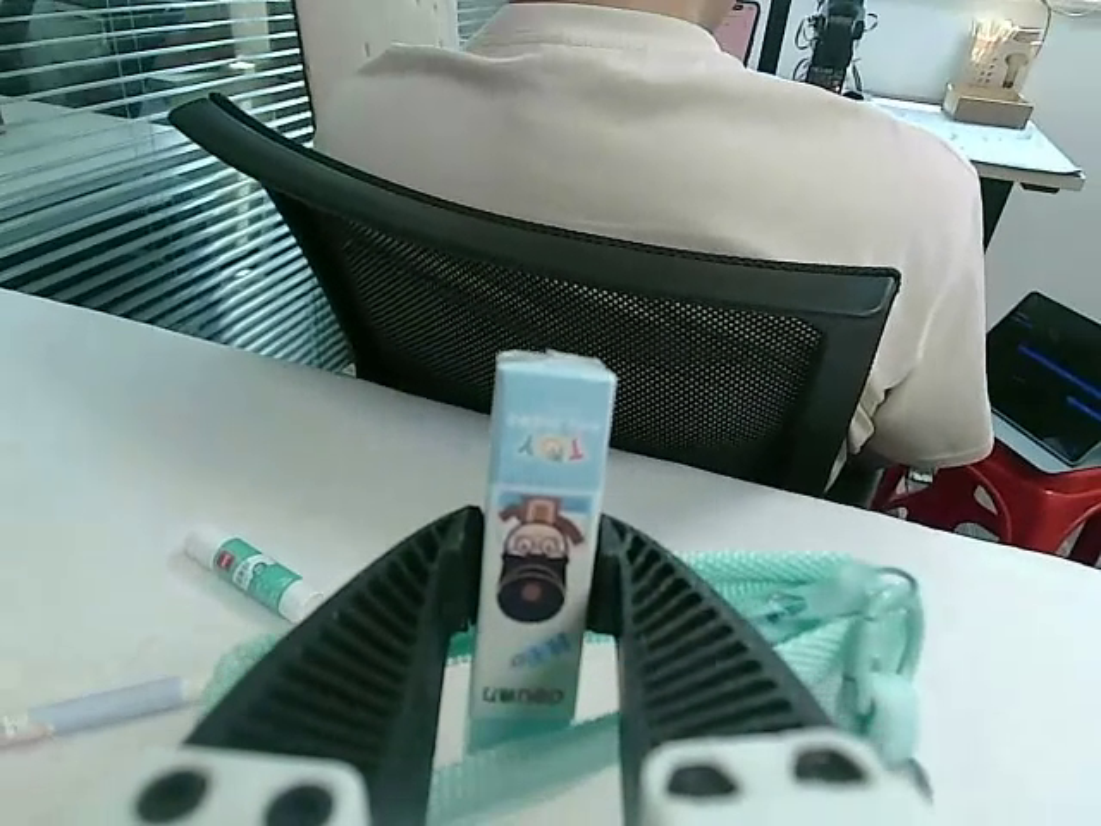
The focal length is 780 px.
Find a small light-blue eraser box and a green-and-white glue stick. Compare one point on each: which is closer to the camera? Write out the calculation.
Small light-blue eraser box: at (542, 534), depth ≈ 12.6 cm
Green-and-white glue stick: at (250, 572), depth ≈ 37.5 cm
Compare the depths: 12.6 < 37.5
Answer: small light-blue eraser box
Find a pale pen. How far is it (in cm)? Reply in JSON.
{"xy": [93, 706], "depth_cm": 31.7}
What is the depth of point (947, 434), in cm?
50.4
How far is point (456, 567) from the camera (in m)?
0.122
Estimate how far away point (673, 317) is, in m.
0.418
